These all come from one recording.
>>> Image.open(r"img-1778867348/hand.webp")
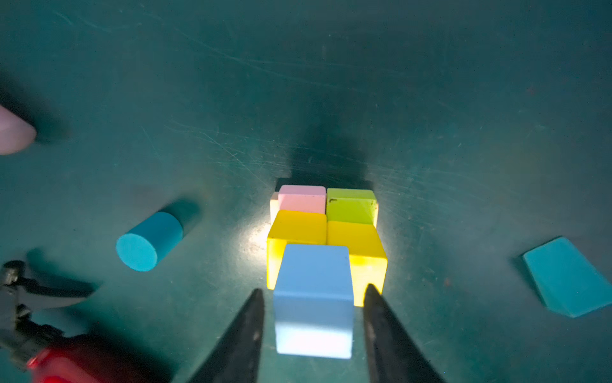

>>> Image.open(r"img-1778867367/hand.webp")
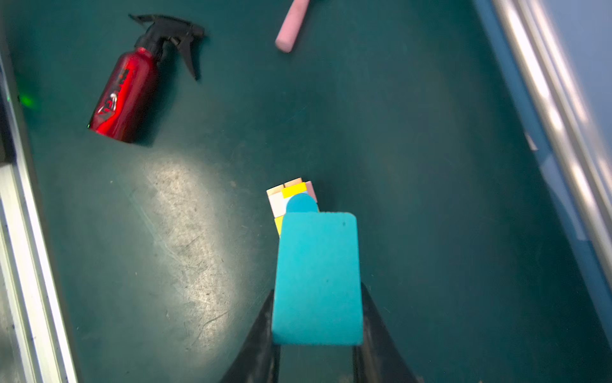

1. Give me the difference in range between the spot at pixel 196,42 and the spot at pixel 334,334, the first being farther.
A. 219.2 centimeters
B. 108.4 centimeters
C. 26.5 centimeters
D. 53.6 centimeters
C. 26.5 centimeters
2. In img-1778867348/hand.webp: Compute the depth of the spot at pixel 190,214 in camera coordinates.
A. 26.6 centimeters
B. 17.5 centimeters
B. 17.5 centimeters
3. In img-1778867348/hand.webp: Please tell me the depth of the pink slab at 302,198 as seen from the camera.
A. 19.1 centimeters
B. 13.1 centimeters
B. 13.1 centimeters
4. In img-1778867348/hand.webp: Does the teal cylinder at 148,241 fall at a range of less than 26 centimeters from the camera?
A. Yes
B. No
A. Yes
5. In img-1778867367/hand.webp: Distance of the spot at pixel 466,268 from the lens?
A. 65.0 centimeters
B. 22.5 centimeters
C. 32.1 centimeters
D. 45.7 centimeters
C. 32.1 centimeters
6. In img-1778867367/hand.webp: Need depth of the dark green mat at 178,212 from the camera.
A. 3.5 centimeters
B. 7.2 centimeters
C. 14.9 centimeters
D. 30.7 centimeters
D. 30.7 centimeters
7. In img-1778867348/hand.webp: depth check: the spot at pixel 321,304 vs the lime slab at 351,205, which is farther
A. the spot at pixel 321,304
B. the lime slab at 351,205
B. the lime slab at 351,205
